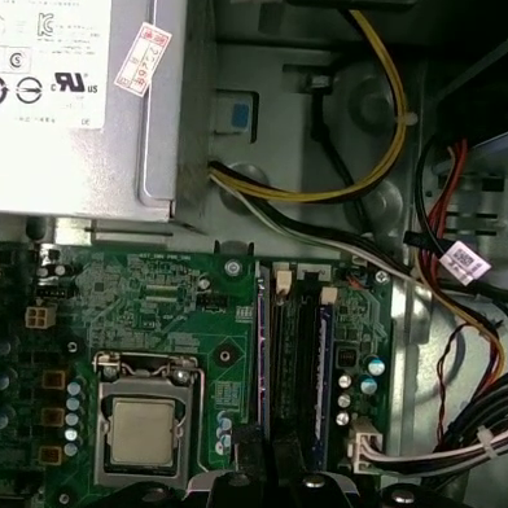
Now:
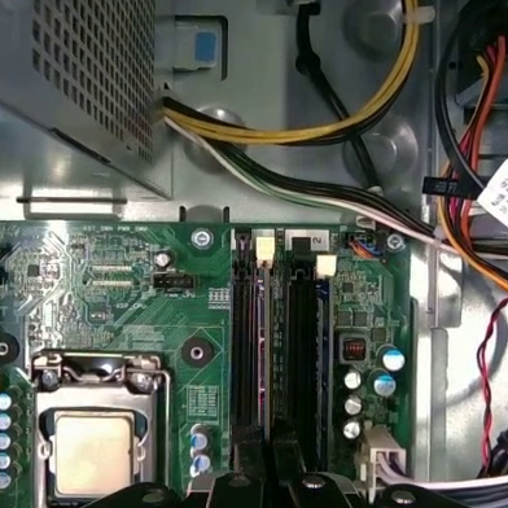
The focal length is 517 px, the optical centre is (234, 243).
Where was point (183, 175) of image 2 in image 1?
[217, 214]
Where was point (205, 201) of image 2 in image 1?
[234, 237]
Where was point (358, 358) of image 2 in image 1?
[349, 364]
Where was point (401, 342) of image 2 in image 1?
[382, 354]
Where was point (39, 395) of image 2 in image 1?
[101, 385]
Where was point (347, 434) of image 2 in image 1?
[339, 422]
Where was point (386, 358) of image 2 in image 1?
[371, 365]
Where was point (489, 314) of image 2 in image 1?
[449, 335]
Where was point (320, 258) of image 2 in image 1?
[325, 288]
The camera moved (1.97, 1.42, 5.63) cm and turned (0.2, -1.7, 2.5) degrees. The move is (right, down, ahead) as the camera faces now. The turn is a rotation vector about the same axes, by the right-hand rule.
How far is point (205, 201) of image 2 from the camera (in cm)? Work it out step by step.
Same point in image 1: (234, 237)
Lens distortion: small
Without the rotation = (234, 237) rotated by (-0.2, 1.7, -2.5) degrees = (249, 238)
Shift in x = 249 - 205 = 44 px
Pixels from centre = 249 - 234 = 15 px
Depth = (focal length * move right - pixels from centre * move ahead) / shift = (517 * 1.97 - 15 * 5.63) / 44 = (1018.49 - 84.45) / 44 = 934.04 / 44 = 21.2 cm
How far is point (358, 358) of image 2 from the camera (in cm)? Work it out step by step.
Same point in image 1: (349, 364)
Lens distortion: small
Without the rotation = (349, 364) rotated by (-0.2, 1.7, -2.5) degrees = (371, 361)
Shift in x = 371 - 358 = 13 px
Pixels from centre = 371 - 234 = 137 px
Depth = (focal length * move right - pixels from centre * move ahead) / shift = (517 * 1.97 - 137 * 5.63) / 13 = (1018.49 - 771.31) / 13 = 247.18 / 13 = 19.0 cm
